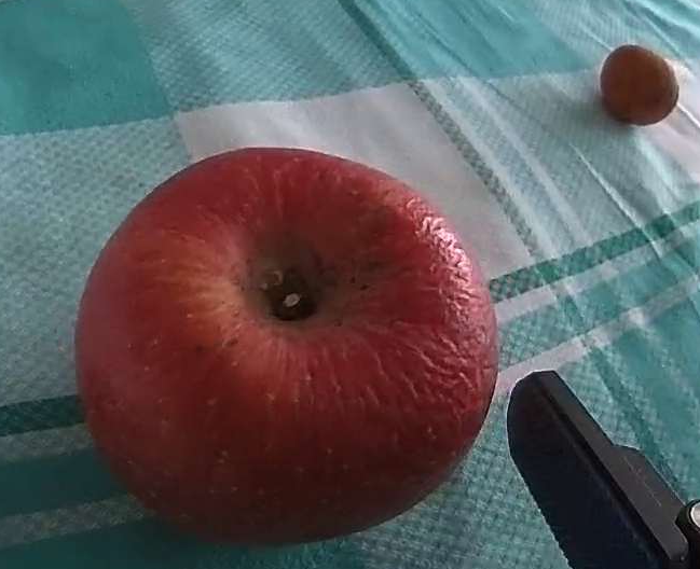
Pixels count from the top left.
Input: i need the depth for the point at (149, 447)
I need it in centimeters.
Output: Approximately 8.9 centimeters.
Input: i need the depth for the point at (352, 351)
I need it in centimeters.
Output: Approximately 9.5 centimeters.
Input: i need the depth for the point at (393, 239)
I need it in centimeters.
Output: Approximately 10.8 centimeters.
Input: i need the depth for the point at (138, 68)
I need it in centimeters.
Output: Approximately 18.2 centimeters.
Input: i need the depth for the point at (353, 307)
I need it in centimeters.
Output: Approximately 10.2 centimeters.
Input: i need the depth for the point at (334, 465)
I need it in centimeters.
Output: Approximately 9.0 centimeters.
